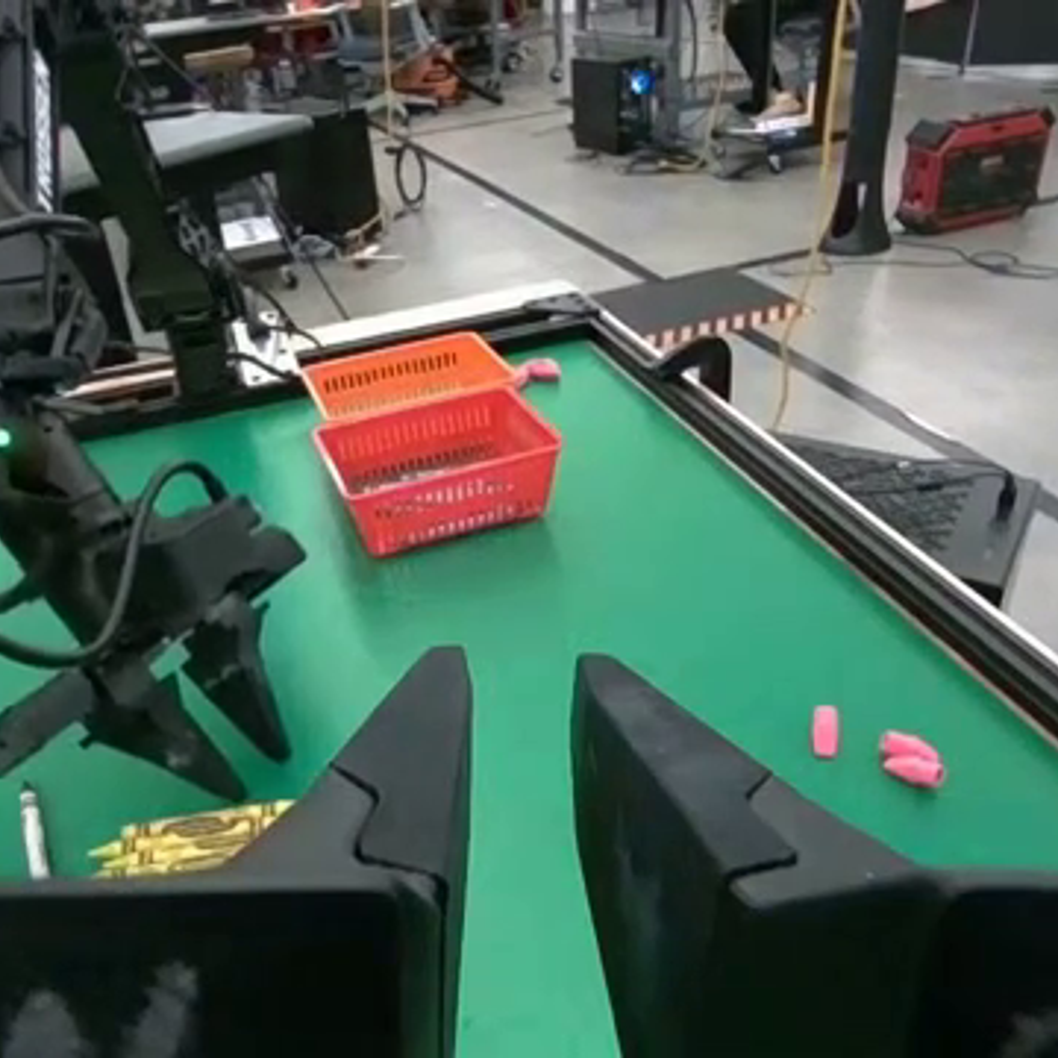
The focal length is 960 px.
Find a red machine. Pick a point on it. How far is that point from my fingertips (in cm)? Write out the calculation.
Where the fingertips would meet: pixel (523, 694), depth ≈ 10.9 cm
Red machine: pixel (980, 157), depth ≈ 335.3 cm
Forward = object depth − fingertip depth = 335.3 − 10.9 = 324.4 cm
Right of the fingertips ≈ 193.7 cm
Down from the fingertips ≈ -134.9 cm
Distance = √(forward² + right² + down²) = √(324.4² + 193.7² + (-134.9)²) = 401.2 cm
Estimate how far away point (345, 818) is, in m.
0.067
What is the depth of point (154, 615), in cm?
43.0
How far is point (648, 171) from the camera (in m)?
4.278
